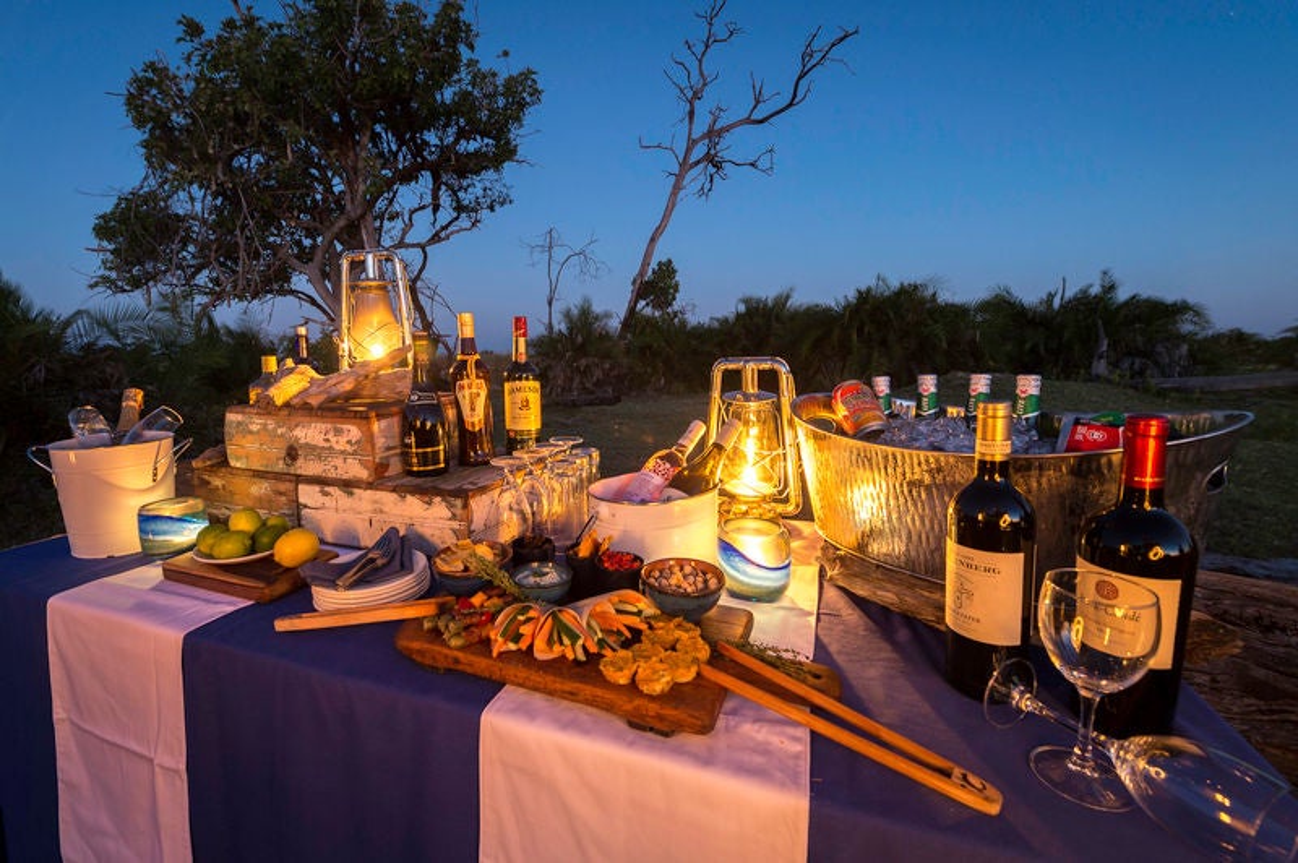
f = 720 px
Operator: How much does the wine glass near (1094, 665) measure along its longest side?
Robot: Maybe 8.3 in.
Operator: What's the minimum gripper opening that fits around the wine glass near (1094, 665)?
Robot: Close to 3.1 in.
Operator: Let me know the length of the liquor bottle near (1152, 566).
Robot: close to 11.3 in
